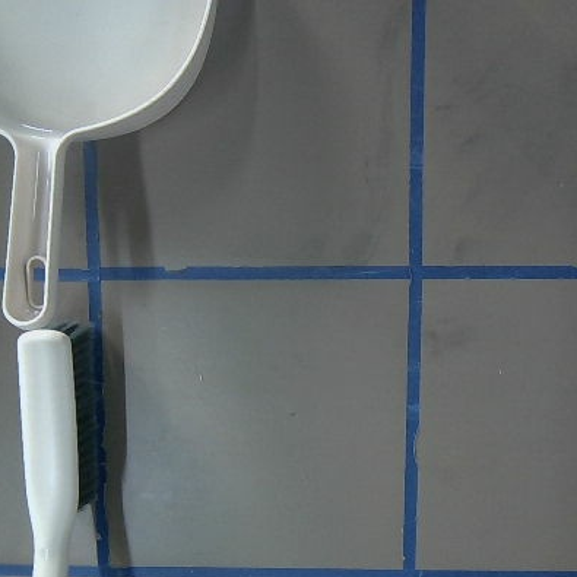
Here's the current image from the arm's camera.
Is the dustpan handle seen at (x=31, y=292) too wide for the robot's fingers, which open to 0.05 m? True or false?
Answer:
false
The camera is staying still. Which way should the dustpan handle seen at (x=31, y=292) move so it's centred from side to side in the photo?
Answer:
right
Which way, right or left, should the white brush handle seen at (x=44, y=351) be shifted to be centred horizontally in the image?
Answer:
right
